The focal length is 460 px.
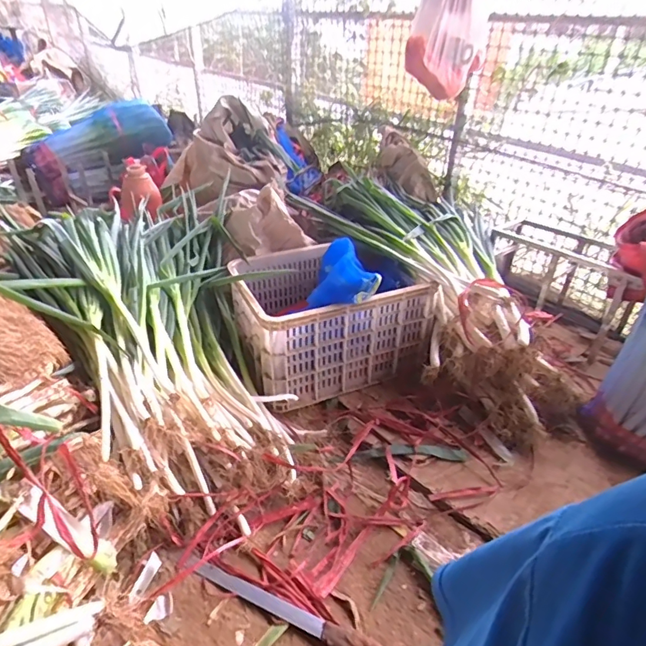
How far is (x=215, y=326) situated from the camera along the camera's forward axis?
4.455 feet

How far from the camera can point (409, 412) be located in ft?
4.093

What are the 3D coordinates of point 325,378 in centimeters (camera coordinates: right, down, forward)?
(0.6, 15.0, 126.1)

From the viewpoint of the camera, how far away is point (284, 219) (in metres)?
1.397

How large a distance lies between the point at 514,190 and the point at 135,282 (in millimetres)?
1497

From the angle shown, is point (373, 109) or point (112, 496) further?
point (373, 109)

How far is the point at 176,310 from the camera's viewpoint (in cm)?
122.8

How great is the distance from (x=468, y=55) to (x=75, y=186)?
1.865 m

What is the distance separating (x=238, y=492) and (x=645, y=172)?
160.2 cm

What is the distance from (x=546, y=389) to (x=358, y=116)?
1706mm

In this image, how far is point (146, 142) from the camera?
2.509 m

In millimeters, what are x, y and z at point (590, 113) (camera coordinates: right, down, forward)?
(936, -732, 1612)

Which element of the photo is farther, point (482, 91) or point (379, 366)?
point (482, 91)

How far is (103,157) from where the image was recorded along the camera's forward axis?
7.757 feet

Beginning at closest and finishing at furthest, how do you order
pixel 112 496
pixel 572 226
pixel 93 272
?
pixel 112 496 → pixel 93 272 → pixel 572 226

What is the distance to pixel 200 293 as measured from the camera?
1.373 meters

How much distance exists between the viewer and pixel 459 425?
122.5 cm

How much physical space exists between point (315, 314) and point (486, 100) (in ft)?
4.414

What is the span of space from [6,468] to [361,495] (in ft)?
2.347

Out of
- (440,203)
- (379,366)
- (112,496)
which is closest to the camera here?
(112,496)

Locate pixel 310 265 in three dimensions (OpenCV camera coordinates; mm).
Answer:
(-40, -183, 1472)

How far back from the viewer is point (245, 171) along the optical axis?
1680 millimetres

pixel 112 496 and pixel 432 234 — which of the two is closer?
pixel 112 496
